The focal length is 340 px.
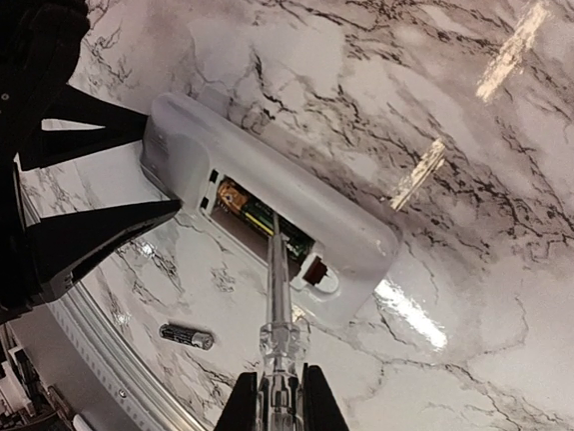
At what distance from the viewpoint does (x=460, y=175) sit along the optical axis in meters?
0.112

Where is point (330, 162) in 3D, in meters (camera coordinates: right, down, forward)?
(0.017, -0.021, 0.134)

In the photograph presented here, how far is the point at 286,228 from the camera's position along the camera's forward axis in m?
0.124

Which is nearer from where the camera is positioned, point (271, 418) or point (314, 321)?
point (271, 418)

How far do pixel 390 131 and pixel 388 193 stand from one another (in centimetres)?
2.3

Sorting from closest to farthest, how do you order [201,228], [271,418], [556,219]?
[271,418] < [556,219] < [201,228]

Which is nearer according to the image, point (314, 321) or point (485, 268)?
point (485, 268)

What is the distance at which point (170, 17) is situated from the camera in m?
0.153

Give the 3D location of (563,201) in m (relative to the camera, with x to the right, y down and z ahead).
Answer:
(0.098, -0.004, 0.094)

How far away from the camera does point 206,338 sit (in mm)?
196

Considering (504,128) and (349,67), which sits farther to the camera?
(349,67)

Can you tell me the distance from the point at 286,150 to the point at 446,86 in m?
0.069

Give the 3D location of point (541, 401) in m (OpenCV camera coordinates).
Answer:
(0.117, 0.084, 0.111)

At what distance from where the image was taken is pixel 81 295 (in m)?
0.286

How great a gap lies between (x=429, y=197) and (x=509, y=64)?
0.186 feet

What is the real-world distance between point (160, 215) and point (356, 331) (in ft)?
0.336

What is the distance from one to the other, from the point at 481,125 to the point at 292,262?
0.276 feet

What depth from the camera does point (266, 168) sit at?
0.124m

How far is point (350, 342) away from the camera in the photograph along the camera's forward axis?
152 mm

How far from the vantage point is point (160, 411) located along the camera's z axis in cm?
27.2

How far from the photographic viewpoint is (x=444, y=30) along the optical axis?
10.0 centimetres

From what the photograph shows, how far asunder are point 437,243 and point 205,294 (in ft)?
0.425

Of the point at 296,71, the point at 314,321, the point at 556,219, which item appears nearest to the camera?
the point at 556,219
